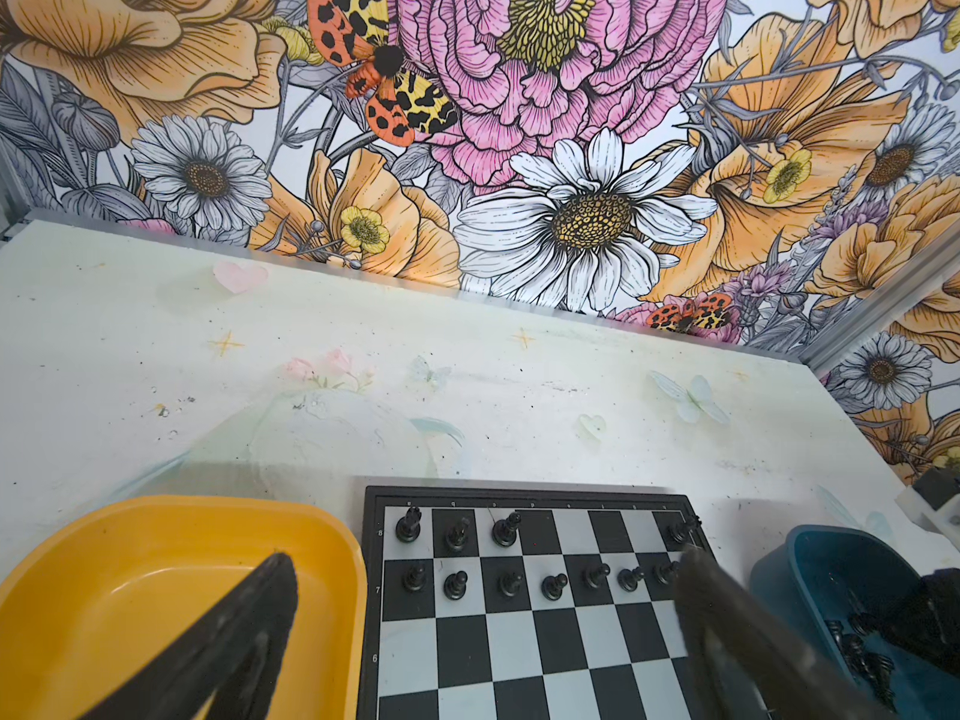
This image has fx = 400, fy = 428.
**Answer right or left: which side of the yellow tray at (137, 568) is the gripper on in the image?**
Right.

**If the gripper has to avoid the board at (485, 656), which way should it move vertically in the image, up or down?**
Up.

**Would the gripper's fingertips be short of the board at (485, 656) after a 4 centimetres push forward?**
Yes.

**Work out the camera-relative left/right, up/down and forward/back move that takes the yellow tray at (137, 568) to the spot where the board at (485, 656) is.**
Right 20.9 centimetres, down 6.6 centimetres, forward 2.4 centimetres.

